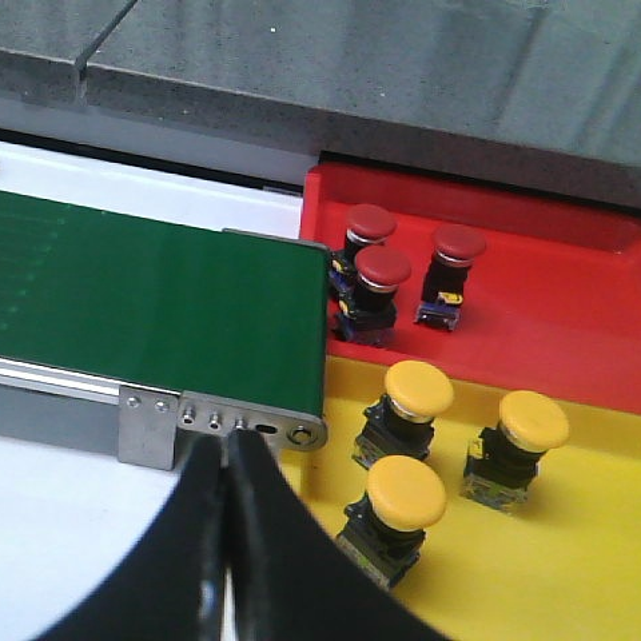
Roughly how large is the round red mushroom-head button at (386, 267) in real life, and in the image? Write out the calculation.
Real size ≈ 3.5 cm
Edges: (357, 267), (410, 267)
Size in the image = 410 - 357 = 53 px
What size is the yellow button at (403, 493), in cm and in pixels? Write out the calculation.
Real size ≈ 3.6 cm
Edges: (367, 493), (445, 493)
Size in the image = 445 - 367 = 78 px
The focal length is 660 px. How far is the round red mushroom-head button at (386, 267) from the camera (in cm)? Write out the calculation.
Distance = focal length × real size / size in the image = 660 × 3.5 / 53 = 43.6 cm
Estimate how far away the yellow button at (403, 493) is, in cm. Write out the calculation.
Distance = focal length × real size / size in the image = 660 × 3.6 / 78 = 30.5 cm
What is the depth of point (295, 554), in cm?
7.6
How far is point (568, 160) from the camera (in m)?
0.559
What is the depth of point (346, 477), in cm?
40.3
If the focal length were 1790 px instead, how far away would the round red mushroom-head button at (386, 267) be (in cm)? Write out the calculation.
Distance = focal length × real size / size in the image = 1790 × 3.5 / 53 = 118.2 cm
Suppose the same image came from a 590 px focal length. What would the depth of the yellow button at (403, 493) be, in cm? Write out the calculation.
Distance = focal length × real size / size in the image = 590 × 3.6 / 78 = 27.2 cm
